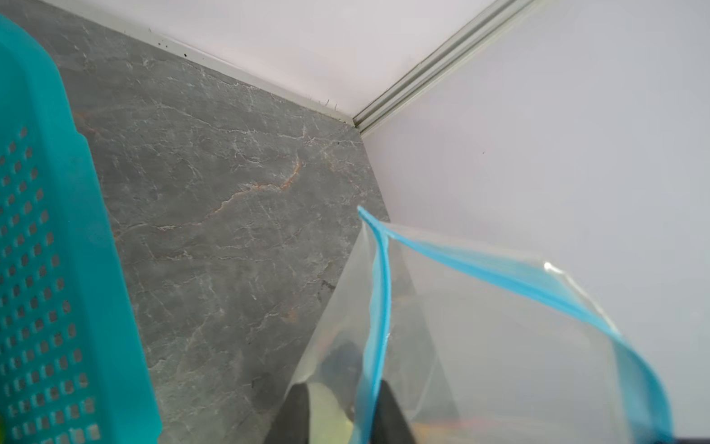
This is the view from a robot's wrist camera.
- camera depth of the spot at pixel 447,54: 58.1 cm
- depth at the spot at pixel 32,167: 13.8 cm
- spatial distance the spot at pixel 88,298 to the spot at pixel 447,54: 62.6 cm
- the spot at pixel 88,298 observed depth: 12.4 cm
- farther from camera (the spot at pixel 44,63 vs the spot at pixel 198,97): The spot at pixel 198,97
